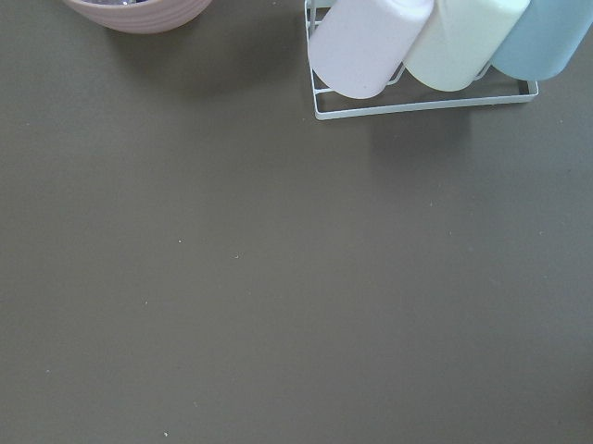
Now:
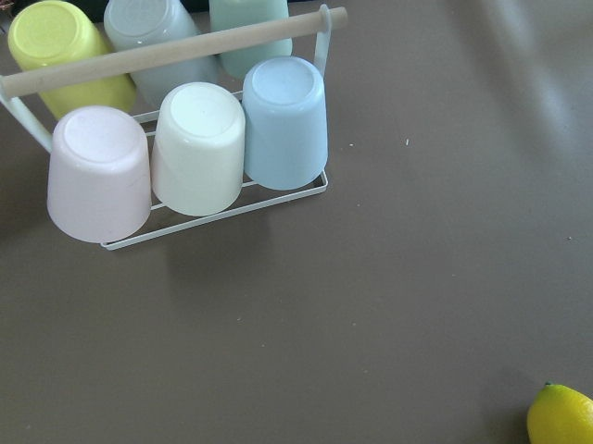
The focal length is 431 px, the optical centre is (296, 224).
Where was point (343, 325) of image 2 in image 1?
[528, 230]
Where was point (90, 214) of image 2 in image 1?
[359, 62]
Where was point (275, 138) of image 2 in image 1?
[552, 17]
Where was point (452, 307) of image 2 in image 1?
out of view
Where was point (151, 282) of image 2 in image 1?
[353, 156]
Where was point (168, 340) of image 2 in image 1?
[363, 210]
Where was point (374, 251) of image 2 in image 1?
[570, 168]
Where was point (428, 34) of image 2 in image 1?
out of view
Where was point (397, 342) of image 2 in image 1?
[579, 257]
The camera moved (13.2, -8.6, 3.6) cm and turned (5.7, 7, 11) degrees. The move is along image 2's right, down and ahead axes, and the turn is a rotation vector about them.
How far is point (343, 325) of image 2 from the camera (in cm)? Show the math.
In image 1: (528, 230)
Lens distortion: small
With the camera's turn undone = (528, 230) rotated by (-5.7, -7, -11) degrees = (466, 234)
Shift in x = 466 - 343 = 123 px
Pixels from centre = 466 - 296 = 170 px
Depth = (focal length * move right - pixels from centre * move ahead) / shift = (431 * 13.2 - 170 * 3.6) / 123 = (5689.2 - 612) / 123 = 5077.2 / 123 = 41.3 cm
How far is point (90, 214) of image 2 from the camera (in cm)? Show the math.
In image 1: (359, 62)
Lens distortion: small
With the camera's turn undone = (359, 62) rotated by (-5.7, -7, -11) degrees = (278, 106)
Shift in x = 278 - 90 = 188 px
Pixels from centre = 278 - 296 = -18 px
Depth = (focal length * move right - pixels from centre * move ahead) / shift = (431 * 13.2 - (-18) * 3.6) / 188 = (5689.2 - (-64.8)) / 188 = 5754 / 188 = 30.6 cm
